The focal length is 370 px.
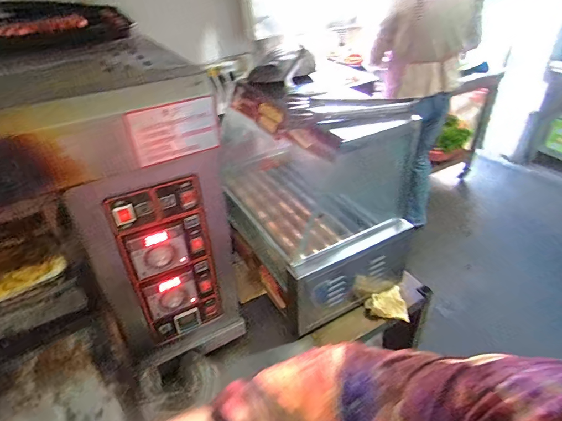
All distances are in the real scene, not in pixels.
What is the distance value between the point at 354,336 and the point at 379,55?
140.8 cm

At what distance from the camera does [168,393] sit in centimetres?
73.6

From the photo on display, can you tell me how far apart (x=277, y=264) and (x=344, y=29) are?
183.3 centimetres

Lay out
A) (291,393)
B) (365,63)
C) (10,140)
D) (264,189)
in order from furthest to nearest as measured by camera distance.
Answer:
(365,63) > (264,189) > (10,140) > (291,393)

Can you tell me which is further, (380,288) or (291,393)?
(380,288)

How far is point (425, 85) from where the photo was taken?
1.865 metres

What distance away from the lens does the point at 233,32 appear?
4.486 ft

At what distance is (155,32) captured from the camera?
1.323m

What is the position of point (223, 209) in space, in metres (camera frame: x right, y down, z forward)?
(-0.163, -0.004, 1.034)

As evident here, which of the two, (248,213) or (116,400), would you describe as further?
(248,213)

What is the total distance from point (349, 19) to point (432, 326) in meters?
1.765

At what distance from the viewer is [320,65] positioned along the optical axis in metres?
2.510

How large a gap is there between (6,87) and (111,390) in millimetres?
587

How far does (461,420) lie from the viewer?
0.241 m

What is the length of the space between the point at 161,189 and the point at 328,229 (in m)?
0.478

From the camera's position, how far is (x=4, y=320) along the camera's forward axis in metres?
0.662

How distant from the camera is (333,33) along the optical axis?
7.486 ft

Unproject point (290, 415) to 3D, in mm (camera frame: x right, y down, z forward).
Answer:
(8, 181, 323)

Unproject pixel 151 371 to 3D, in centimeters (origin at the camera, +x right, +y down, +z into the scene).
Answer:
(-26.0, 32.5, 73.8)

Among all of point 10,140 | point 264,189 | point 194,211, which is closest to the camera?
point 10,140

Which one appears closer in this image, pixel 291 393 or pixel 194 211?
pixel 291 393

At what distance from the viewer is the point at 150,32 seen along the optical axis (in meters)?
1.310

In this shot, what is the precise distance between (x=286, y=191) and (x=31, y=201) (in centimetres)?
69.6
